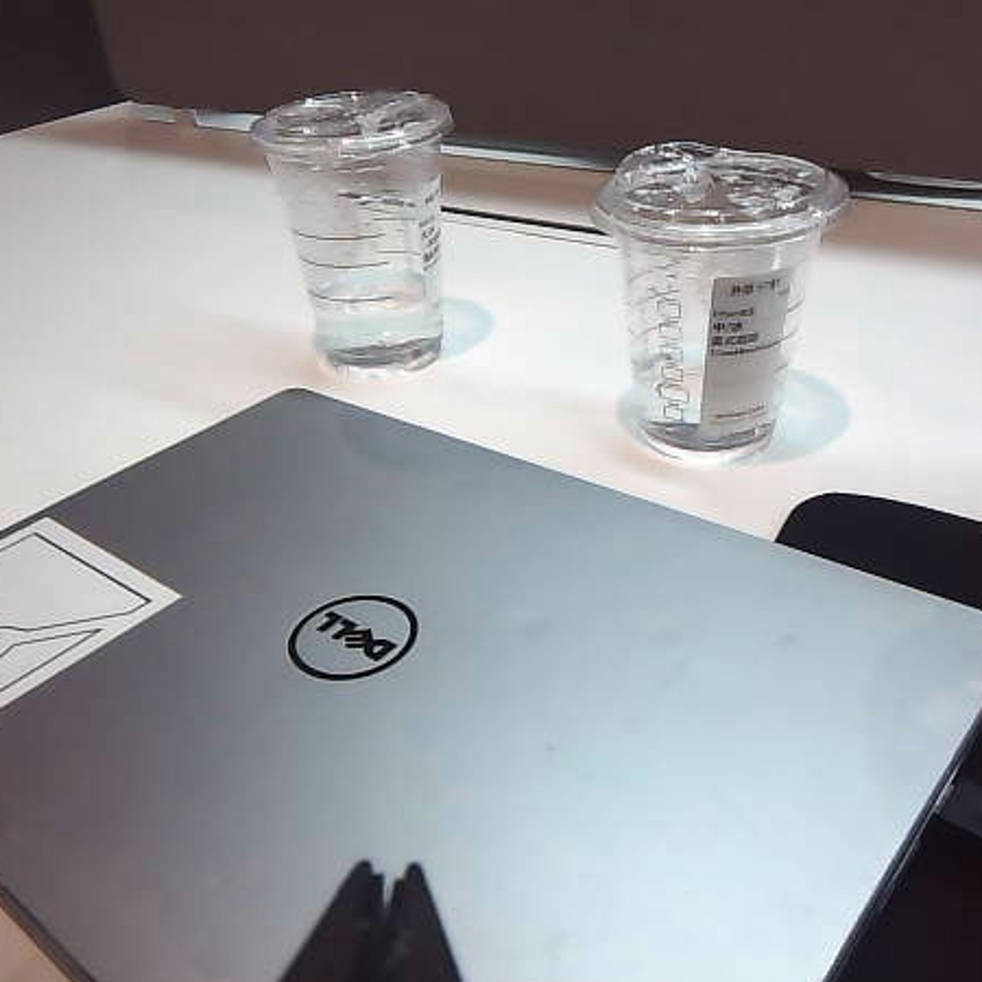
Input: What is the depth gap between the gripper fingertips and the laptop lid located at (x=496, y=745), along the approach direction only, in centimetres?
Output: 13.0
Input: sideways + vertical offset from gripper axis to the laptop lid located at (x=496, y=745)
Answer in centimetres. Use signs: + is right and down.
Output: [0.9, 10.6]
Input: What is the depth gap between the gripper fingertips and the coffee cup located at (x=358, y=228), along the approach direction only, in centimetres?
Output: 40.3
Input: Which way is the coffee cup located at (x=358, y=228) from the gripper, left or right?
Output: left
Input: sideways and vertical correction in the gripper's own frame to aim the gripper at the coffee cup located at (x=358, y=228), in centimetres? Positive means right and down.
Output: [-5.9, 4.4]
